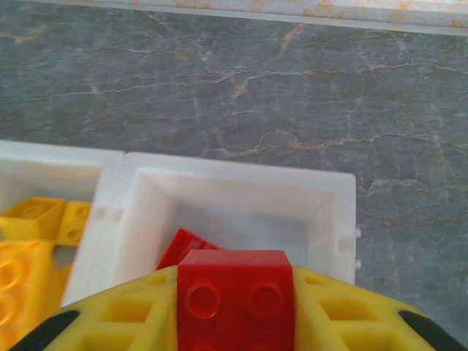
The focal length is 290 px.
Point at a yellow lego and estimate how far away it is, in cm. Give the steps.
Location: (74, 219)
Edges: (66, 245), (79, 202)
Apparent span = √((79 - 66)² + (245 - 202)²) = 45 px
Actual span ≈ 3.1 cm
Distance = focal length · actual span / apparent span = 290 · 3.1 / 45 = 20.0 cm
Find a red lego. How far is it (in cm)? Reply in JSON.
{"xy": [236, 294], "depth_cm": 7.7}
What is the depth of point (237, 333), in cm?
7.6
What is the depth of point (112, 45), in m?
0.29
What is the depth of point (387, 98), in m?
0.24
